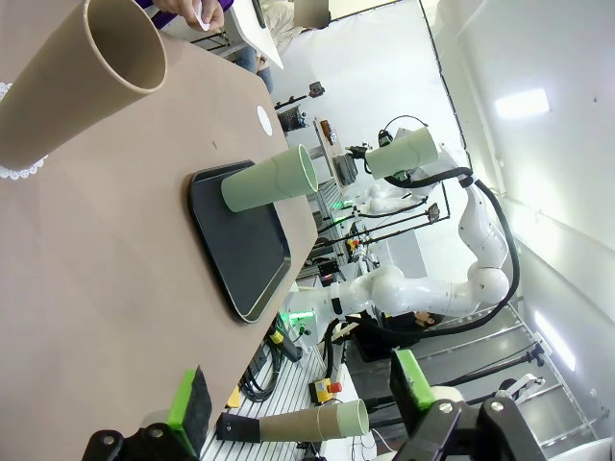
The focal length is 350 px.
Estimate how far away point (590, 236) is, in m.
2.12
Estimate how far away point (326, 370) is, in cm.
121.1
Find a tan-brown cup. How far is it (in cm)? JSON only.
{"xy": [101, 61], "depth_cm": 15.0}
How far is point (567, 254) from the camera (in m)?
2.51
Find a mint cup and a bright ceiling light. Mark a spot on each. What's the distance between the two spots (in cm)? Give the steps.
Mint cup: pixel (284, 177), depth: about 54.7 cm
Bright ceiling light: pixel (528, 103), depth: about 248.6 cm
Difference across the image: about 232.8 cm
Depth difference = 248.6 - 54.7 = 193.9 cm
Total distance = sqrt(difference across the image^2 + depth difference^2) = sqrt(232.8^2 + 193.9^2) = 303.0 cm
